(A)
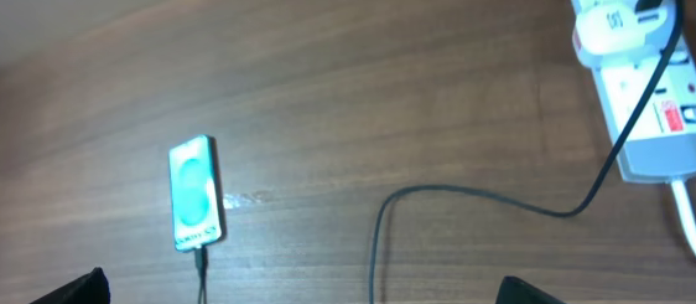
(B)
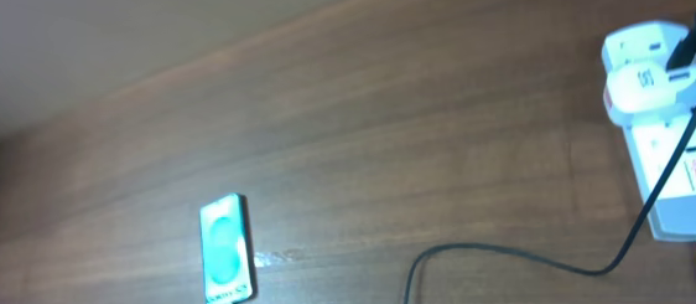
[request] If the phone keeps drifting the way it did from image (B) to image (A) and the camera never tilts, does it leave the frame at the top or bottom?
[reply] Top.
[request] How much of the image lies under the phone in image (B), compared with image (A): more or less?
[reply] Less.
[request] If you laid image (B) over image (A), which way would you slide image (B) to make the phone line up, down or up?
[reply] Up.
